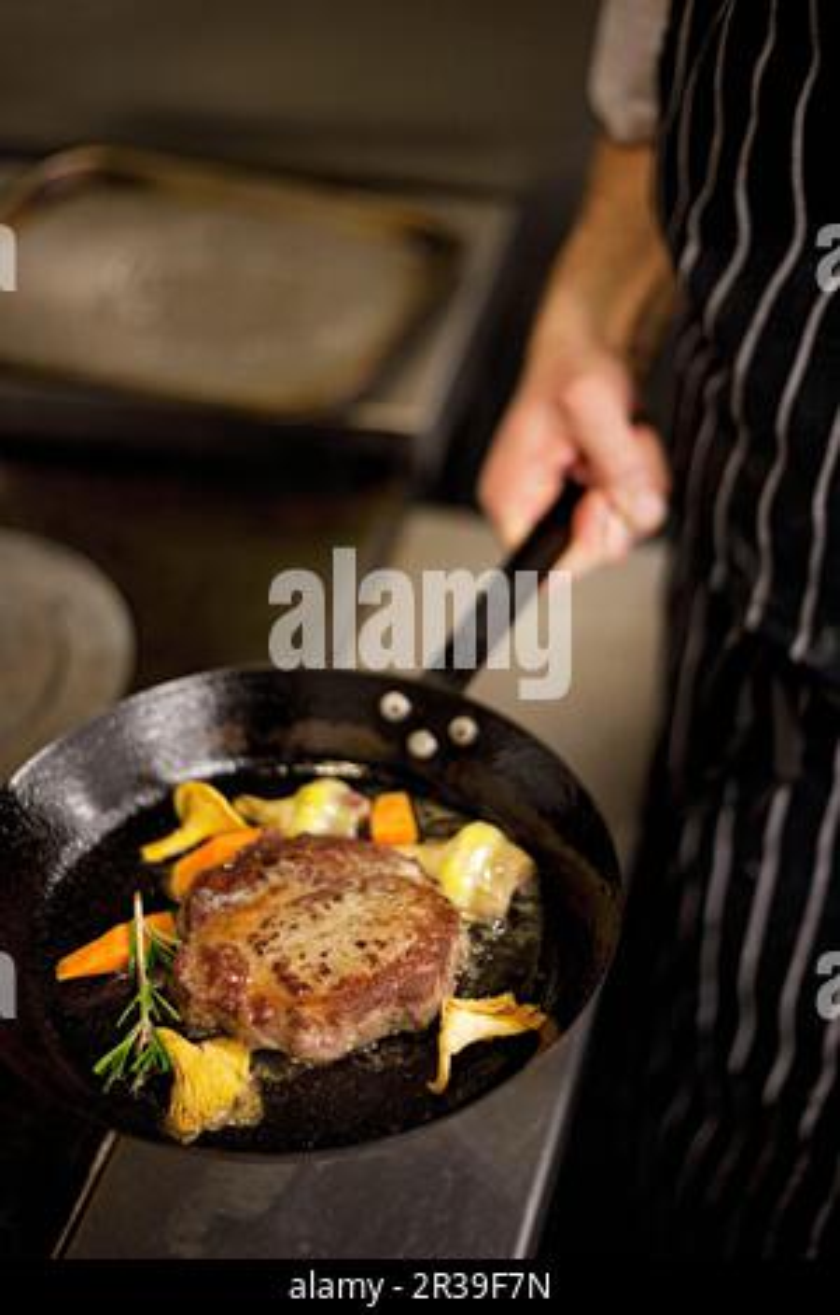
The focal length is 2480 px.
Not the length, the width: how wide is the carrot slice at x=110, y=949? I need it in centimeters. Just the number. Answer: 1.9
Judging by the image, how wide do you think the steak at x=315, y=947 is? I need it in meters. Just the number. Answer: 0.099
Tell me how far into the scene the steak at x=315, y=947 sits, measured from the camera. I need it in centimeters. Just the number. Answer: 109.9
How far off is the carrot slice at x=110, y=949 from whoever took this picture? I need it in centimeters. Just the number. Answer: 111.4
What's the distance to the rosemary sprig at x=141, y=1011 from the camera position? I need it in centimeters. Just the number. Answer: 108.2
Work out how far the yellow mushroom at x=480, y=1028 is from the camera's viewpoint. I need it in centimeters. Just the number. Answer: 107.9
